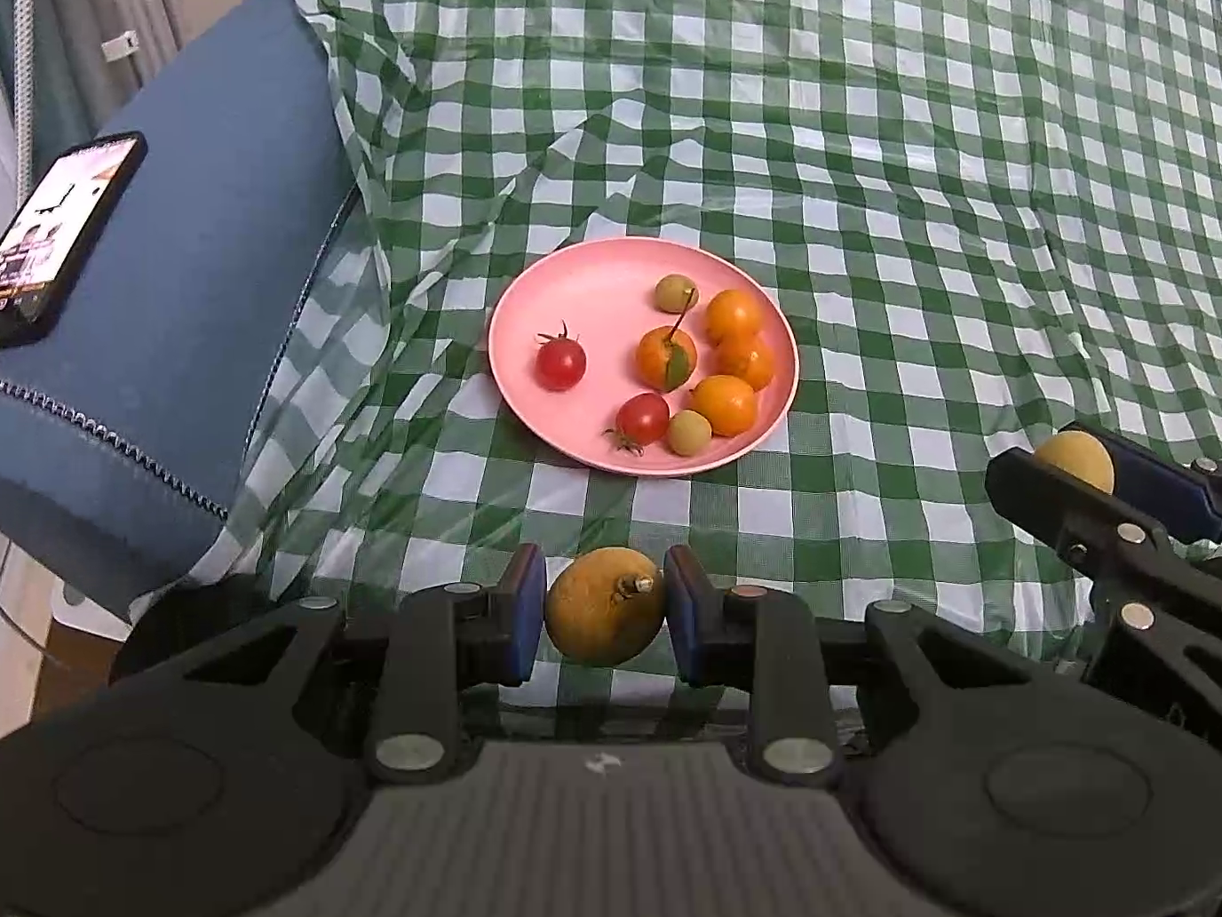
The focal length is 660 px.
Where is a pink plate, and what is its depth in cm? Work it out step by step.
Pixel: (598, 285)
Endpoints: (488, 357), (797, 357)
Size in the image = 797 - 488 = 309 px
Real size ≈ 19.7 cm
Distance = focal length * real size / size in the image = 660 * 19.7 / 309 = 42.1 cm
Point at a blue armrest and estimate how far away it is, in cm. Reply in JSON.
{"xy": [109, 434], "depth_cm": 23.2}
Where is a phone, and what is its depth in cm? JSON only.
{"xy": [70, 189], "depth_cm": 27.0}
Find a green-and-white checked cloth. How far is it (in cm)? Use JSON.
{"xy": [982, 92], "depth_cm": 58.2}
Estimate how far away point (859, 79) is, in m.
0.591
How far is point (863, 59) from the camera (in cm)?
58.7
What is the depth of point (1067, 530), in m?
0.119
